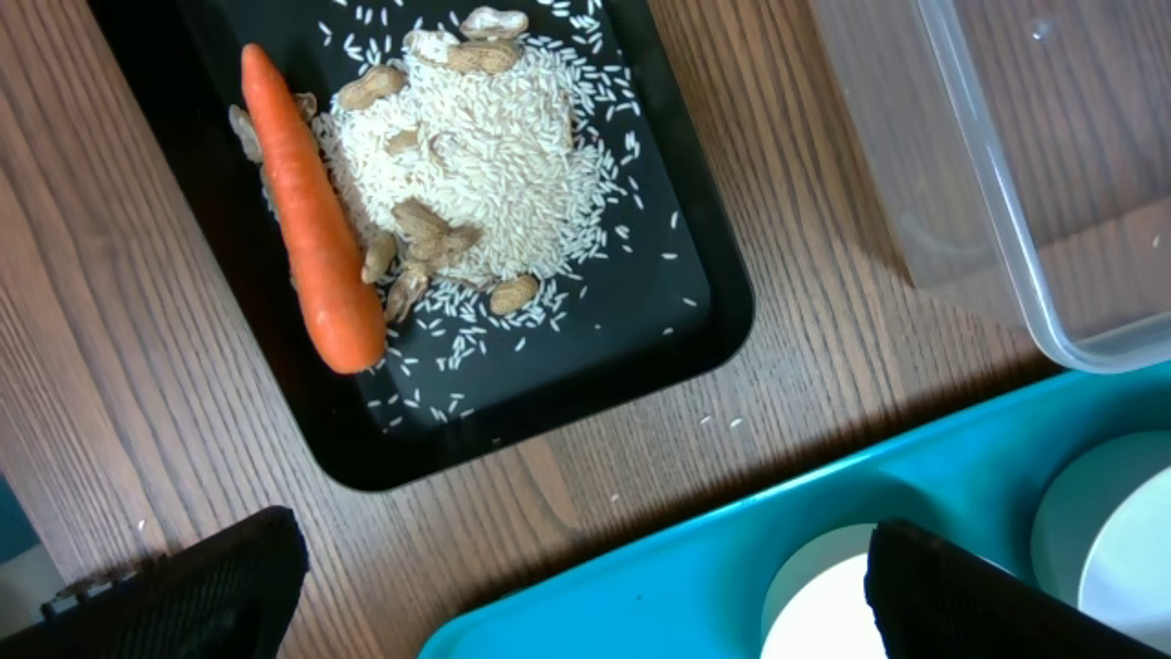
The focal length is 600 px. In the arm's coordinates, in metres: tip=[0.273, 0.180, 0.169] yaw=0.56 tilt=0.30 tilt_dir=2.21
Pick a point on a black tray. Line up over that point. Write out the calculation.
Black tray: at (595, 365)
Spot straight below the gripper: (594, 348)
Offset right in the picture ≈ 0.001 m
Offset up in the picture ≈ -0.008 m
Picture right, in the arm's axes = (cos(yaw), sin(yaw)) = (cos(0.56), sin(0.56)) = (0.847, 0.531)
Picture up, in the arm's axes = (-sin(yaw), cos(yaw)) = (-0.531, 0.847)
Move = offset right × picture right + offset up × picture up = 0.001 × (0.847, 0.531) + (-0.008) × (-0.531, 0.847) = (0.005, -0.006) m
Target = tip + move = (0.273, 0.180) + (0.005, -0.006) = (0.278, 0.174) m
Distance to move = √(0.005² + (-0.006)²) = 0.008 m
Lined up already (within 0.02 m)? 0.008 < 0.02, so yes
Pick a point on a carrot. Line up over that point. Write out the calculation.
Carrot: at (339, 301)
Spot straight below the gripper: (594, 348)
Offset right in the picture ≈ -0.103 m
Offset up in the picture ≈ 0.022 m
Picture right, in the arm's axes = (cos(yaw), sin(yaw)) = (cos(0.56), sin(0.56)) = (0.847, 0.531)
Picture up, in the arm's axes = (-sin(yaw), cos(yaw)) = (-0.531, 0.847)
Move = offset right × picture right + offset up × picture up = -0.103 × (0.847, 0.531) + 0.022 × (-0.531, 0.847) = (-0.099, -0.036) m
Target = tip + move = (0.273, 0.180) + (-0.099, -0.036) = (0.174, 0.144) m
Distance to move = √((-0.099)² + (-0.036)²) = 0.105 m
Lined up already (within 0.02 m)? 0.105 ≥ 0.02, so no
